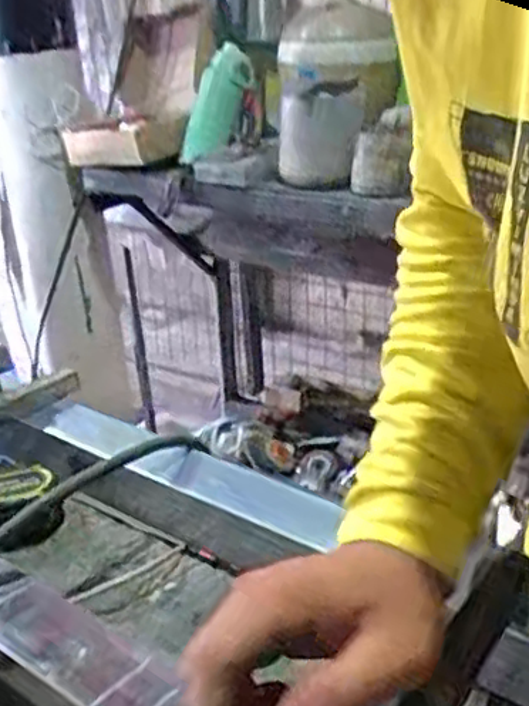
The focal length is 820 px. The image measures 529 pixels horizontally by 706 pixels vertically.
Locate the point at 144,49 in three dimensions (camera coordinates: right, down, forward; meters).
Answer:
(-0.258, -0.644, 1.805)

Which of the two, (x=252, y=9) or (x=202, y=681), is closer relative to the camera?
(x=202, y=681)

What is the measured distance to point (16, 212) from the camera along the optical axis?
1895 millimetres

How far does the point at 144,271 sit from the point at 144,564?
1716 millimetres

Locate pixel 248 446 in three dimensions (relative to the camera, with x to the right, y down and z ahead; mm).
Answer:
(-37, 208, 1812)

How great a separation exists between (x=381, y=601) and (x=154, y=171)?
4.986 feet

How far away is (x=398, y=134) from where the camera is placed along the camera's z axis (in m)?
1.401

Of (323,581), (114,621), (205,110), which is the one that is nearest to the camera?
(323,581)

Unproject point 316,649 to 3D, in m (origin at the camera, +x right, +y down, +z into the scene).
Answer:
(0.021, 0.119, 0.321)

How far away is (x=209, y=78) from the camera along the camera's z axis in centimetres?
160.9

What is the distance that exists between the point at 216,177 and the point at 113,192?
412mm

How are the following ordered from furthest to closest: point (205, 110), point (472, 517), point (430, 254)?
point (205, 110)
point (430, 254)
point (472, 517)

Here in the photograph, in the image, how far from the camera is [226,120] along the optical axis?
5.319 ft

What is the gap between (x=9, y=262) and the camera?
1.956 meters

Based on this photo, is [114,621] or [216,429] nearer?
[114,621]

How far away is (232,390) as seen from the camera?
225.5cm

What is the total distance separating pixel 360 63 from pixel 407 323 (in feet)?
3.905

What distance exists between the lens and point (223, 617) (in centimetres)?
34.1

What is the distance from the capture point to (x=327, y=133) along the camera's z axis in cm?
142.4

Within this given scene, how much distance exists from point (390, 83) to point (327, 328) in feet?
2.314

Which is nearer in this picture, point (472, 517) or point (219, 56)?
point (472, 517)

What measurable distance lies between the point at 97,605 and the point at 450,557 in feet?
0.880

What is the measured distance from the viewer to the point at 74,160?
5.688ft
